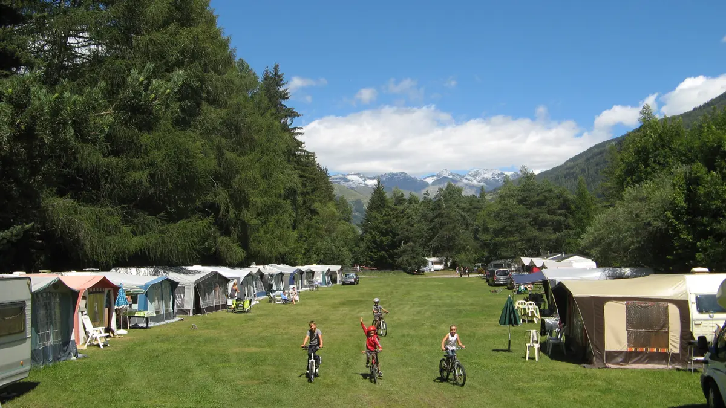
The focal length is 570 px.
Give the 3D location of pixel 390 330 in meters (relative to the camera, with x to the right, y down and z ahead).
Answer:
(1.07, 4.90, 22.06)

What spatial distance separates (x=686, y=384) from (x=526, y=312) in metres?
14.1

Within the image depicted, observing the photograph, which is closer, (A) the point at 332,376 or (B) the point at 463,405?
(B) the point at 463,405

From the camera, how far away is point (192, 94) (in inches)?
1201

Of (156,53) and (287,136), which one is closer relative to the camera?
(156,53)

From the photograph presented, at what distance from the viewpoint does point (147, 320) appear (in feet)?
77.3

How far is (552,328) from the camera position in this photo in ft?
59.1

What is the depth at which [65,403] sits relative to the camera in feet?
35.4

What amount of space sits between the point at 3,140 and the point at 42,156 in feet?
9.80

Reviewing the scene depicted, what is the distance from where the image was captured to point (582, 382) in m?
12.6

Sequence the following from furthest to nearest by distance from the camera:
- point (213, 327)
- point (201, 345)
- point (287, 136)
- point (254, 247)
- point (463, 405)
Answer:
1. point (287, 136)
2. point (254, 247)
3. point (213, 327)
4. point (201, 345)
5. point (463, 405)

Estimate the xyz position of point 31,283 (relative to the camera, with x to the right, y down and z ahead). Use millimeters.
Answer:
(-7227, 1739, 12391)

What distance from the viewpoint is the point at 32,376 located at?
13.0 metres

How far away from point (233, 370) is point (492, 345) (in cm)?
826

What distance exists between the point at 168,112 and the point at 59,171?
5.33 m

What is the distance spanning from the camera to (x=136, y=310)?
76.6 ft

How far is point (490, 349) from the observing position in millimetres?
17328

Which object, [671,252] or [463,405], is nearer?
[463,405]

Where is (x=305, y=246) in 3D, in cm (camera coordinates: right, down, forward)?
(-635, 465, 6250)

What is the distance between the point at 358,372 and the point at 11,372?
7.32m

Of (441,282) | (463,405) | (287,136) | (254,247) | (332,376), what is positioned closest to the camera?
(463,405)

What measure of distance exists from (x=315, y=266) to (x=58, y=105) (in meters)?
42.7

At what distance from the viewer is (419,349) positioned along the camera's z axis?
1739 centimetres
